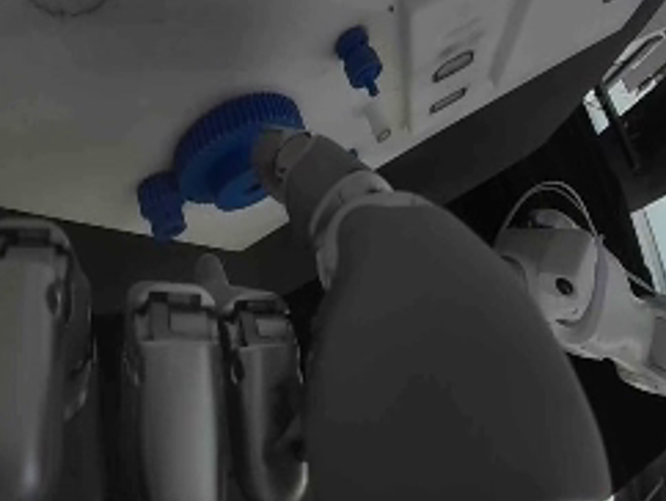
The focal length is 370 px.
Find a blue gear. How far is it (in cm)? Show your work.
Location: (210, 166)
Edge pixels: (203, 201), (262, 95)
Size in pixels = sqrt((262 - 203)^2 + (201 - 95)^2) = 121 px
Physical size: about 4.7 cm
Distance from the camera = focal length * physical size / size in pixels = 370 * 4.7 / 121 = 14.4 cm
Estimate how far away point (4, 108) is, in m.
0.084
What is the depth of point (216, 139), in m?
0.138
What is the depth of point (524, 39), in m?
0.178
